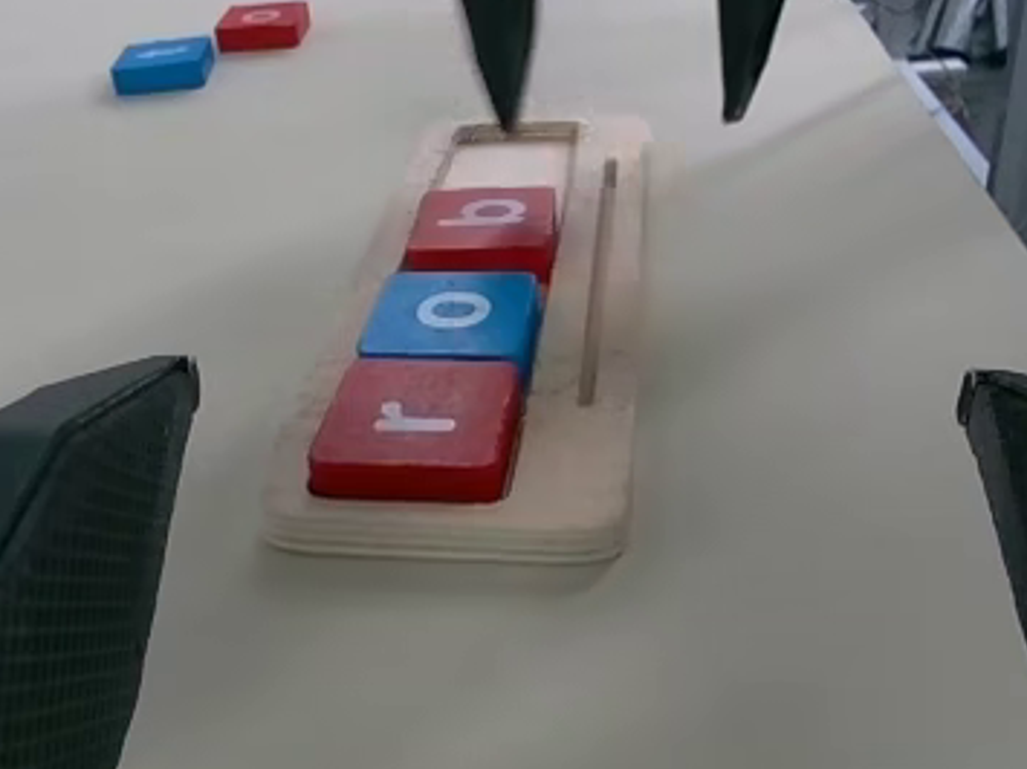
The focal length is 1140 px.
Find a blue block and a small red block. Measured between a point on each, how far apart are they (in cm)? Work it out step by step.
Blue block: pixel (432, 313), depth ≈ 21.2 cm
Small red block: pixel (415, 429), depth ≈ 18.2 cm
Gap in the image plane ≈ 1.9 cm
Depth gap = 21.2 - 18.2 = 3.0 cm
Straight-line distance = sqrt(gap in the image plane^2 + depth gap^2) = sqrt(1.9^2 + 3.0^2) = 3.6 cm
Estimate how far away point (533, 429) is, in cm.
18.8
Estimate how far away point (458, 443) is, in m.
0.178
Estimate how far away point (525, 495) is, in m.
0.175
